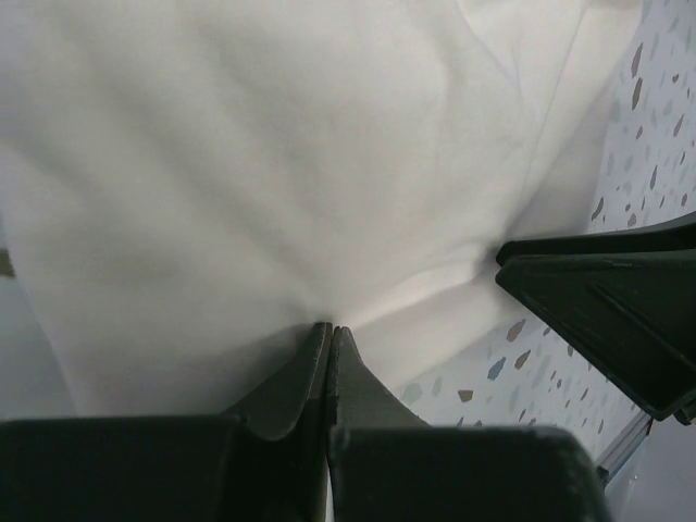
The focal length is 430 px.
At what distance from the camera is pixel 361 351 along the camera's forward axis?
0.163 m

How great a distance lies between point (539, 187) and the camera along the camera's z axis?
0.219 meters

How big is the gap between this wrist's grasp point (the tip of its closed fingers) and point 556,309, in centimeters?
9.7

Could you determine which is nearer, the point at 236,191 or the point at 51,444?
the point at 51,444

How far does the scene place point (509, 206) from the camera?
7.84 inches

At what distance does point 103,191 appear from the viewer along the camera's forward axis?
0.093 metres

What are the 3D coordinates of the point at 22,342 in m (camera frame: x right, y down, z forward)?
(-0.076, 0.018, 0.095)

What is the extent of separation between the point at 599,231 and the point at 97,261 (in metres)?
0.318

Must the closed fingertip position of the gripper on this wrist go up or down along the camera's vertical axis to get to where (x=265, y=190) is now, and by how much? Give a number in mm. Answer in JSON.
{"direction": "up", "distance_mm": 45}

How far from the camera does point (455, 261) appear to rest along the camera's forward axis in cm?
18.7

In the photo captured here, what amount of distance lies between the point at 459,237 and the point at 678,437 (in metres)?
0.657

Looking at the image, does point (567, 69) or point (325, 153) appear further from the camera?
point (567, 69)

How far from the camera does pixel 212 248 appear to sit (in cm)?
11.3

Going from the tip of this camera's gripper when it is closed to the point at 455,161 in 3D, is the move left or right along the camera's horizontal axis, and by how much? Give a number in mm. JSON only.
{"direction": "right", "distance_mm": 47}

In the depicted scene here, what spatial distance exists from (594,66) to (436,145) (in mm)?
128

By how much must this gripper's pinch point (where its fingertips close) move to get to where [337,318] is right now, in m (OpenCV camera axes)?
(0.002, -0.005, 0.003)

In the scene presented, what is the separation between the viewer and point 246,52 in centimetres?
10.2

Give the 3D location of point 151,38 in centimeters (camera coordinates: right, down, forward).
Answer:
(-4.3, -4.8, 9.0)

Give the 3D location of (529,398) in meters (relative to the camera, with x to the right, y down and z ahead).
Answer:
(0.126, 0.097, 0.304)

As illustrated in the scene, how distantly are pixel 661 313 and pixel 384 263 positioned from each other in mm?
109

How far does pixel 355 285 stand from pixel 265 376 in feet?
0.141

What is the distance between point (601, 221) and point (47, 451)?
343mm

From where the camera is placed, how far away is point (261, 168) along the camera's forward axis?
0.114 m

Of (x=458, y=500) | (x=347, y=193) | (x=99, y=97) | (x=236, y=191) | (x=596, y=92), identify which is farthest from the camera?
(x=596, y=92)

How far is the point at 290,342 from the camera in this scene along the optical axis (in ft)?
0.458

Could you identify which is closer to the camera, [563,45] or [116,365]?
[116,365]

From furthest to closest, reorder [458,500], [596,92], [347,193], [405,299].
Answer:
[596,92] > [405,299] > [347,193] > [458,500]
